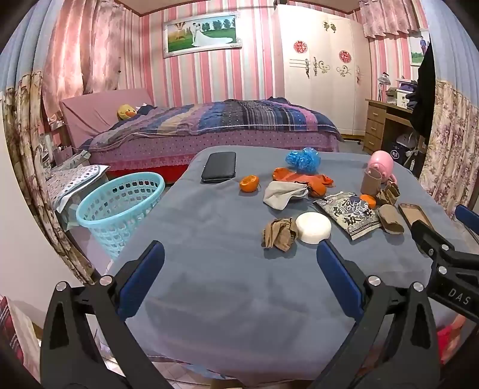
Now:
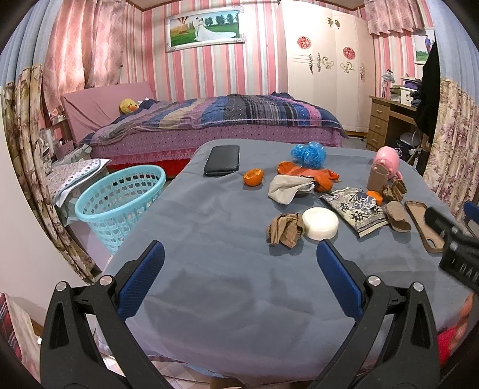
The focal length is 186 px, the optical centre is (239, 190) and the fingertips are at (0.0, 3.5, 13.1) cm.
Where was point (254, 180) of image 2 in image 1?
[250, 186]
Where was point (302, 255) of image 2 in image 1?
[296, 258]
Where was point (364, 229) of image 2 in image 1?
[356, 233]
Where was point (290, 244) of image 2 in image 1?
[284, 248]
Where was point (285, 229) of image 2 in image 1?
[278, 234]
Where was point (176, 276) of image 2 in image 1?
[176, 278]
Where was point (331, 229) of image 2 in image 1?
[324, 233]
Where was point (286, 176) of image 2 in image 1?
[281, 182]
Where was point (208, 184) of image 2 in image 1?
[205, 191]
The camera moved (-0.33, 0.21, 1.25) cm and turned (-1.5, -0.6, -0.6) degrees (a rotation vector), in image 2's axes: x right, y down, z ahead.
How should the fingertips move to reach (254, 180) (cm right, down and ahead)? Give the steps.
Match in image 1: (250, 186)
Lens distortion: small
Without the rotation = (250, 186) rotated by (1.5, 0.6, 0.6) degrees = (252, 181)
Shift in x = 252 − 254 = -2 px, too small to triangulate
Estimated depth ≈ 35.9 cm
Right of the camera = (x − centre x) × depth ÷ focal length = (254 − 239) × 35.9 ÷ 186 = 2.9 cm
Down from the camera = (y − centre y) × depth ÷ focal length = (180 − 190) × 35.9 ÷ 186 = -1.9 cm
From the fingertips = (right, down, depth) − fingertips = (2.9, -1.9, 35.9) − (0.0, 3.5, 13.1) = (2.9, -5.4, 22.8) cm
If I closed now, would that point be between the fingertips? no
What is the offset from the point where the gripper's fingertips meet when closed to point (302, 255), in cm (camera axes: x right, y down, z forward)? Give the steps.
Match in image 1: (296, 258)
Lens distortion: small
Without the rotation = (296, 258) rotated by (1.5, 0.6, 0.6) degrees = (297, 253)
Shift in x = 297 − 302 = -5 px, too small to triangulate
Estimated depth ≈ 21.9 cm
Right of the camera ≈ 8.1 cm
Down from the camera ≈ 8.4 cm
From the fingertips = (right, down, depth) − fingertips = (8.1, 8.4, 21.9) − (0.0, 3.5, 13.1) = (8.1, 4.9, 8.8) cm
If I closed now, would that point be between the fingertips? no
